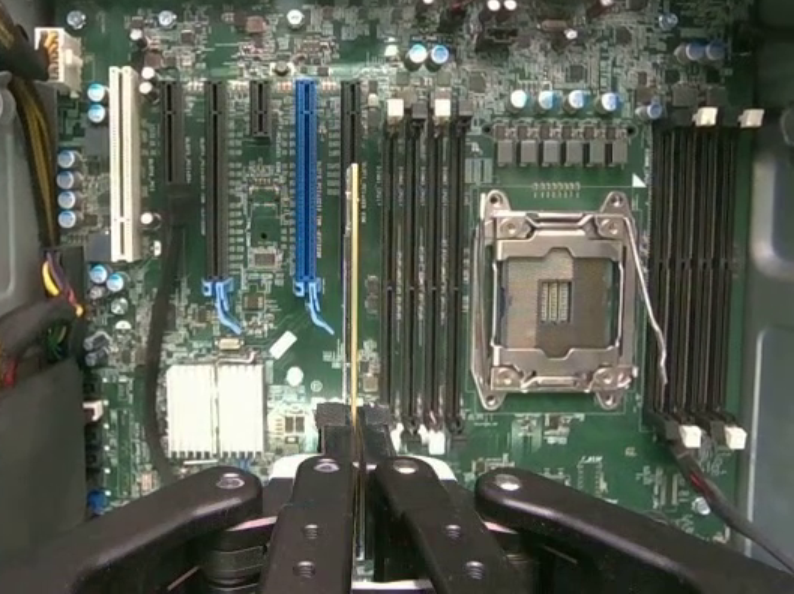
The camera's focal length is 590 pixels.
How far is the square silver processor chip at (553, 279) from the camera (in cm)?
27.5
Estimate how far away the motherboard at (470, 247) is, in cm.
27.4
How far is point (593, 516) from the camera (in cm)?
9.0
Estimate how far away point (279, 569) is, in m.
0.075
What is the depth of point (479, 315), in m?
0.274
